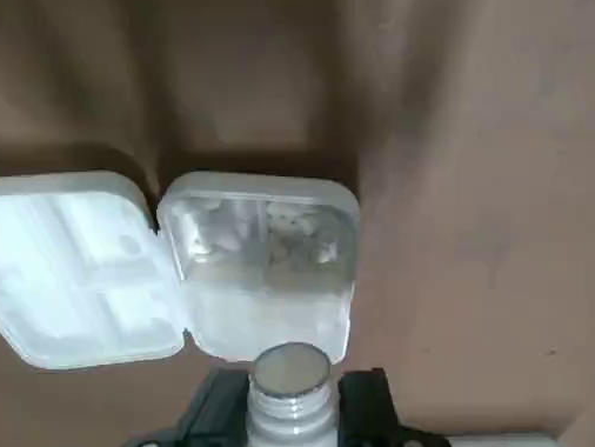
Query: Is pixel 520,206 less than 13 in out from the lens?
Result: yes
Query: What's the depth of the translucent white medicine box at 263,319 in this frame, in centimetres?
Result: Depth: 20.8 cm.
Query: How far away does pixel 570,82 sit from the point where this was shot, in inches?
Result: I'd estimate 5.8 in.
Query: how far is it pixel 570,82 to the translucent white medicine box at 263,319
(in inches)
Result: ~6.0 in
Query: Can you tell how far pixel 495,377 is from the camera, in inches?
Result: About 11.1 in.
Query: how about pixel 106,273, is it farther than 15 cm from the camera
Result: yes
